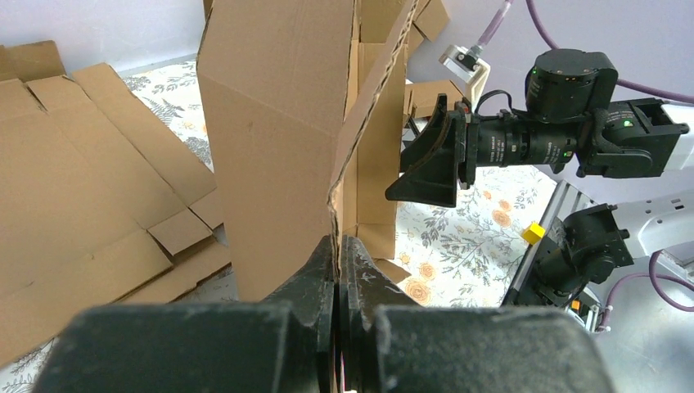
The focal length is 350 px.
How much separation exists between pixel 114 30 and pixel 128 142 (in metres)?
0.22

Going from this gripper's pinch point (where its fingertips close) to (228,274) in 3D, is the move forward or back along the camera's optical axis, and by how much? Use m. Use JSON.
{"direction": "forward", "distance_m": 0.279}

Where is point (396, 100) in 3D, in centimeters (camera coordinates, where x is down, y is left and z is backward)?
(-11.1, -5.3, -39.2)

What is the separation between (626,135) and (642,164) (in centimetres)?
3.4

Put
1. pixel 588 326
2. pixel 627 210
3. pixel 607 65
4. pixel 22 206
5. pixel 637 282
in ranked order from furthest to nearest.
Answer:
pixel 637 282 > pixel 588 326 > pixel 627 210 > pixel 22 206 > pixel 607 65

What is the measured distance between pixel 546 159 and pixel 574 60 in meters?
0.10

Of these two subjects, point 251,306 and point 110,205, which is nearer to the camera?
point 251,306

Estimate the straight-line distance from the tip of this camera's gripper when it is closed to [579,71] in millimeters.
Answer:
303

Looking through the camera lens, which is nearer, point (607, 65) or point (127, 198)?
point (607, 65)

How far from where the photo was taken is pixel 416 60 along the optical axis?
34.10 inches

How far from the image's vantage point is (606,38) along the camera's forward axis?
2.081ft

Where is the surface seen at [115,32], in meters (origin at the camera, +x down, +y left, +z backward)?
(-0.276, 0.383, -0.572)

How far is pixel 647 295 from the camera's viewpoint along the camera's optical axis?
2.066 ft

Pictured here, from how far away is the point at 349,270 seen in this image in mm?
101

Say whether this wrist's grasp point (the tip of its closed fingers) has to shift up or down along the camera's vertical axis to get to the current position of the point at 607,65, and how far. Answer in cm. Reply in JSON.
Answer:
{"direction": "up", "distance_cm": 14.3}

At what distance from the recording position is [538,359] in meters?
0.03

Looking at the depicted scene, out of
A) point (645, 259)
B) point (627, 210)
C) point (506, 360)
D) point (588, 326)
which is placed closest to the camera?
point (506, 360)

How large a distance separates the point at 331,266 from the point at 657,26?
780 millimetres

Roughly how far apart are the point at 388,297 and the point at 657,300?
2.598 feet

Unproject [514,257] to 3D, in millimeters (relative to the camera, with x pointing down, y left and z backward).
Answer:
(97, -282, -596)

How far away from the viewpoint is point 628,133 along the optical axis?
34.2 cm

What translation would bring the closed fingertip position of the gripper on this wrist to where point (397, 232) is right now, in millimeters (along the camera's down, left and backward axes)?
(31, -78, -404)

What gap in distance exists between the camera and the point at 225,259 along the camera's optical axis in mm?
416

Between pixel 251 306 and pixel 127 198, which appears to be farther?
pixel 127 198

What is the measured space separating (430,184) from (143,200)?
0.36 meters

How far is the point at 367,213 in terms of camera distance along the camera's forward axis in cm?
45.9

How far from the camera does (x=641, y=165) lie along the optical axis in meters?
0.34
